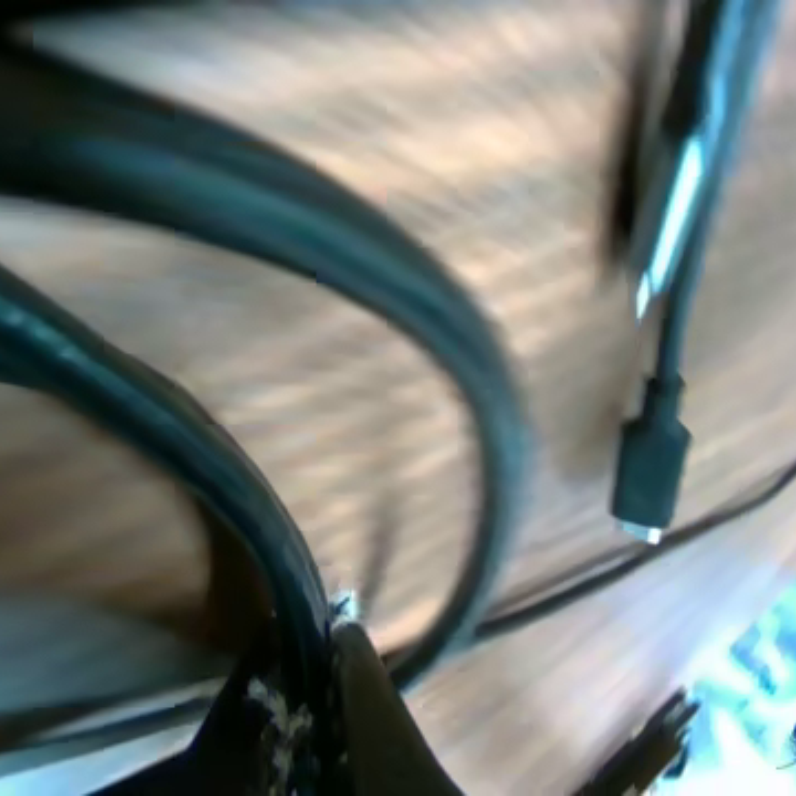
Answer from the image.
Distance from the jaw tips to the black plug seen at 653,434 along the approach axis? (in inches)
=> 1.9
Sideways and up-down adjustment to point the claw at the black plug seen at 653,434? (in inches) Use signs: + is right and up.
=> (+2.5, +0.2)
